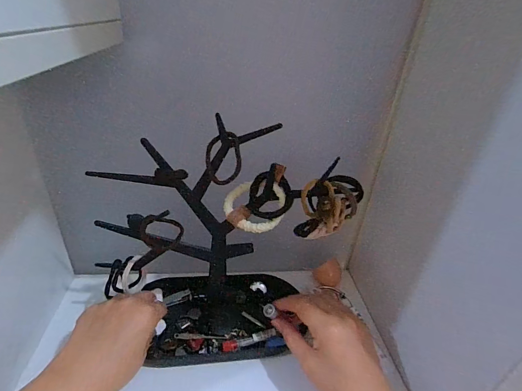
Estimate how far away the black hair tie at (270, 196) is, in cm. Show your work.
Edge pixels: (248, 208), (288, 181)
Actual size ~ 4.5 cm
Size in the image = sqrt((288 - 248)**2 + (208 - 181)**2) = 48 px
Focal length ~ 310 px
Distance from the camera = focal length * actual size / size in the image = 310 * 4.5 / 48 = 29.1 cm
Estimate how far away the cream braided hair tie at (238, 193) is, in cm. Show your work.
Edge pixels: (223, 203), (284, 203)
Actual size ~ 5.9 cm
Size in the image = 284 - 223 = 61 px
Distance from the camera = focal length * actual size / size in the image = 310 * 5.9 / 61 = 30.0 cm
